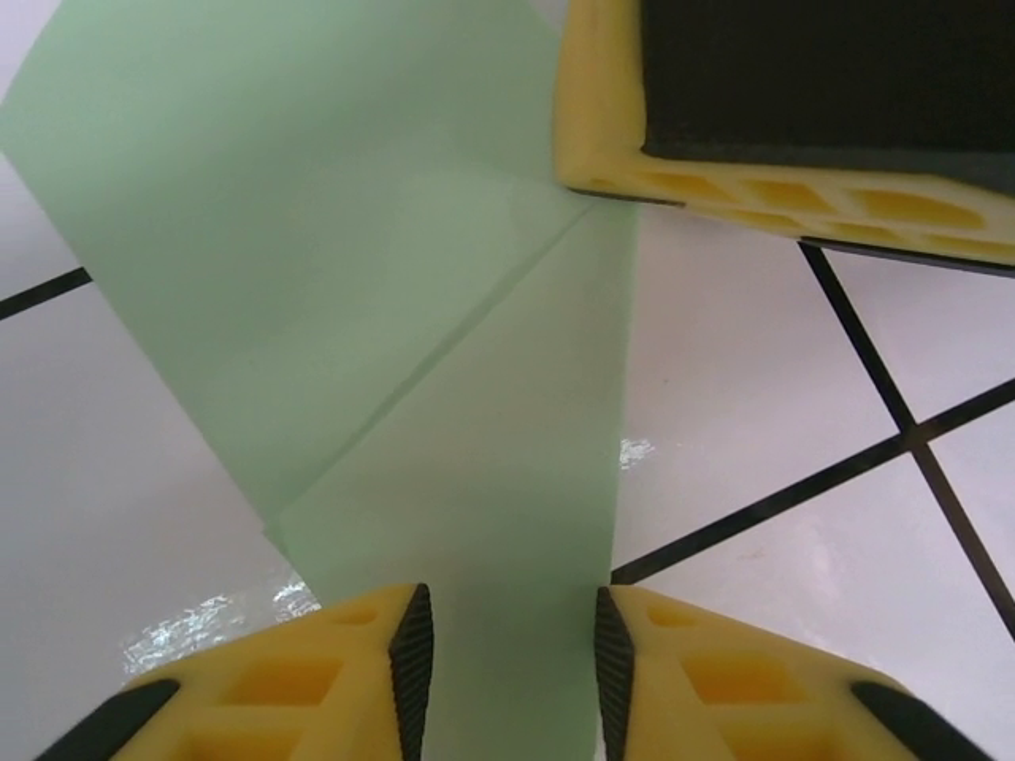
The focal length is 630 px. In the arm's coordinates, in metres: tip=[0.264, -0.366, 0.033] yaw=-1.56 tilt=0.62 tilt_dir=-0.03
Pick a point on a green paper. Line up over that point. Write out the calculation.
Green paper: pixel (481, 490)
Going straight down, the gripper lands at: (508, 585)
Gap right in the picture ≈ -0.005 m
Gap up in the picture ≈ 0.018 m
Picture right, in the arm's axes = (cos(yaw), sin(yaw)) = (cos(-1.56), sin(-1.56)) = (0.011, -1.000)
Picture up, in the arm's axes = (-sin(yaw), cos(yaw)) = (1.000, 0.011)
Move = gap right × picture right + gap up × picture up = -0.005 × (0.011, -1.000) + 0.018 × (1.000, 0.011) = (0.018, 0.005) m
Target = tip + move = (0.264, -0.366) + (0.018, 0.005) = (0.282, -0.361) m
Length of the move = √(0.018² + 0.005²) = 0.019 m
Already lined up (within 0.02 m)? 0.019 < 0.02, so yes
